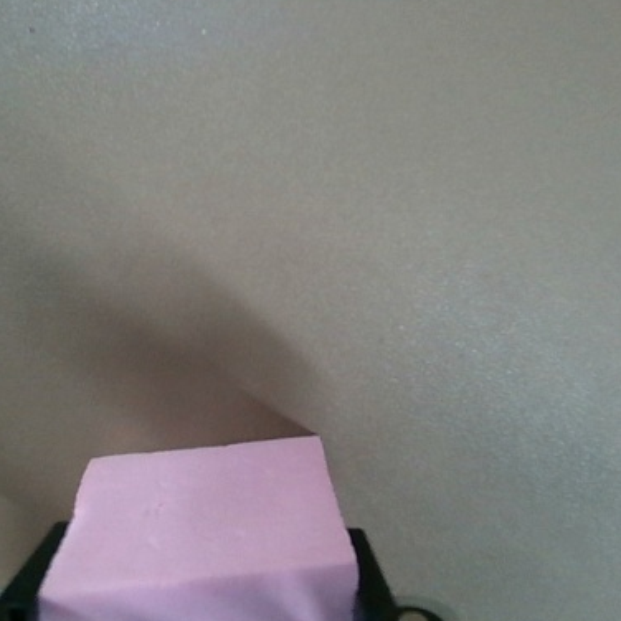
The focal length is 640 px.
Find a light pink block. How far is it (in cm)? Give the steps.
Location: (202, 582)
Opposite edges: (45, 578), (355, 578)
Size in the image = 355 - 45 = 310 px
True size ≈ 6.0 cm
Distance from the camera = focal length · true size / size in the image = 640 · 6.0 / 310 = 12.4 cm
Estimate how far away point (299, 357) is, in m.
0.167
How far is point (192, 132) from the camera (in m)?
0.152
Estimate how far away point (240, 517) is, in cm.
13.8
